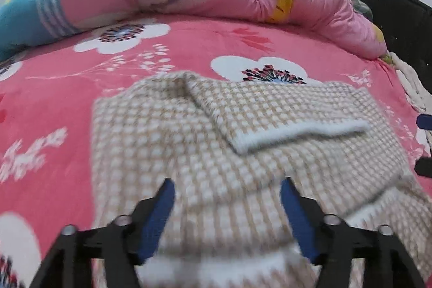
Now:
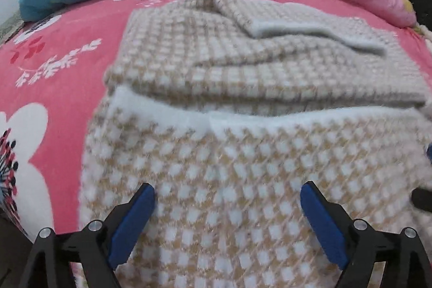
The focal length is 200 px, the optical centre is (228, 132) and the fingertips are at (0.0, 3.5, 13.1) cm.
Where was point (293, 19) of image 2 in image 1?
[277, 115]
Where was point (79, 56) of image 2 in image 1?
[46, 152]
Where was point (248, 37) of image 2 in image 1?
[231, 151]
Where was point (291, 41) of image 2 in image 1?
[279, 161]
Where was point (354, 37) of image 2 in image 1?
[336, 121]
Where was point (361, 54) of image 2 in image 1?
[342, 141]
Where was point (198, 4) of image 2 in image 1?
[169, 86]
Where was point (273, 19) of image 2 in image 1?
[256, 120]
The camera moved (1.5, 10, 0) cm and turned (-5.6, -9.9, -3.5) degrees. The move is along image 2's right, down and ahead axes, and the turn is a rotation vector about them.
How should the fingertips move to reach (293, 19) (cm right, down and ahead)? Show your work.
Same point in image 1: (277, 115)
Lens distortion: too large to triangulate
Estimated depth ≈ 20.0 cm
Right of the camera ≈ 7.7 cm
Down from the camera ≈ -13.3 cm
From the fingertips = (right, down, depth) - fingertips = (7.7, -13.3, 20.0) - (0.0, 3.5, 13.1) = (7.7, -16.8, 6.9) cm
Between the fingers? no
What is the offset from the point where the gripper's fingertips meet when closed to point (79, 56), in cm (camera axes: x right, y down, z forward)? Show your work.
Same point in image 1: (46, 152)
Lens distortion: too large to triangulate
Estimated depth ≈ 20.9 cm
Right of the camera ≈ -21.0 cm
Down from the camera ≈ -10.6 cm
From the fingertips = (right, down, depth) - fingertips = (-21.0, -10.6, 20.9) - (0.0, 3.5, 13.1) = (-21.0, -14.1, 7.8) cm
Between the fingers? no
